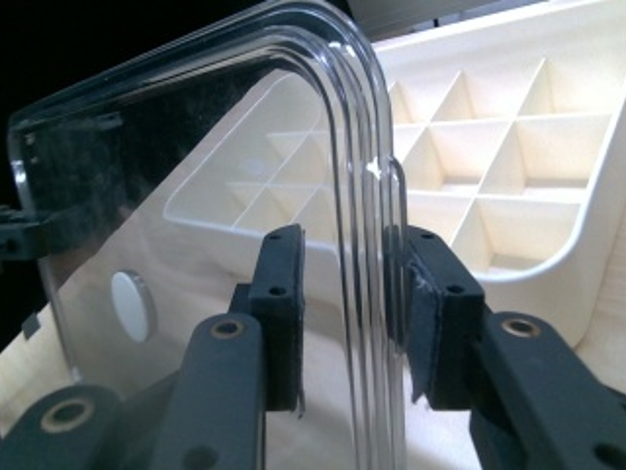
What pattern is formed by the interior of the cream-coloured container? A grid of squares
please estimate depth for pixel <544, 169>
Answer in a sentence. The depth is 10.2 inches.
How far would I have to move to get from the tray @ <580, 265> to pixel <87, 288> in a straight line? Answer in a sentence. They're about 10.8 inches apart.
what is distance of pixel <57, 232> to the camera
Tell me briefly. Estimated at 11.0 inches.
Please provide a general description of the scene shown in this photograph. A dark two-jawed gripper is positioned around the edge of a clear plastic panel with rounded corners, which bears a small white round piece. Behind it, a cream-coloured container divided into square compartments rests on a pale surface. The upper left of the view is very dark.
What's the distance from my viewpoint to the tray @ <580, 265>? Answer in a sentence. I'd estimate 6.2 inches.
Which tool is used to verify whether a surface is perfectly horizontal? A spirit level
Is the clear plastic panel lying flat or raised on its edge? The clear plastic panel is raised on its edge.
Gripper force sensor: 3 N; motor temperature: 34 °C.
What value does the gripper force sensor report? The gripper force sensor reports 3 N.
